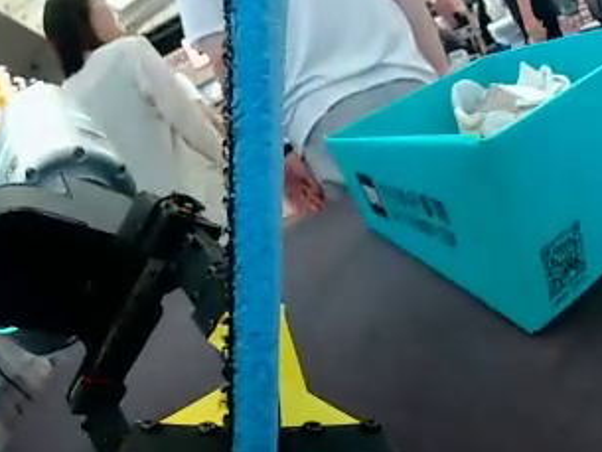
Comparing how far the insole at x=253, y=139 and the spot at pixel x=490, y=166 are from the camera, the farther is the spot at pixel x=490, y=166.
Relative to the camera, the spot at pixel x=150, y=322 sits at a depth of 19.6 cm.
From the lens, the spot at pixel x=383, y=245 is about 51.1 cm away.
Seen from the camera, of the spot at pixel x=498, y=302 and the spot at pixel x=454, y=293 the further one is the spot at pixel x=454, y=293.
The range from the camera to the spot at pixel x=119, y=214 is 20.6 cm.
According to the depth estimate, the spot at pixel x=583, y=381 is 19.1 cm from the camera.
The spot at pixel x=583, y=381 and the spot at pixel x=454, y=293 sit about 16.2 cm from each other.
